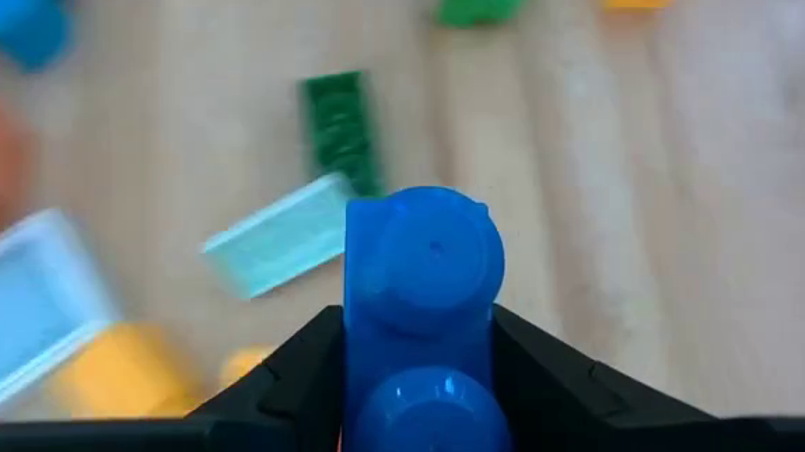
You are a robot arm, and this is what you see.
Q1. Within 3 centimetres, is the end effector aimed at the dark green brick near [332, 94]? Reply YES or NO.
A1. NO

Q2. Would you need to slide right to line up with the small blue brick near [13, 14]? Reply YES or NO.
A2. NO

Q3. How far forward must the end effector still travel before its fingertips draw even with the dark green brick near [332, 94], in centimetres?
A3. 12.2 centimetres

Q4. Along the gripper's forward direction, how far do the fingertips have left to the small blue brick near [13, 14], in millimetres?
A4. 137 millimetres

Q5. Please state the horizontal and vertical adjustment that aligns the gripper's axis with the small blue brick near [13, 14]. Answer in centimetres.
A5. left 17.6 centimetres; up 8.3 centimetres

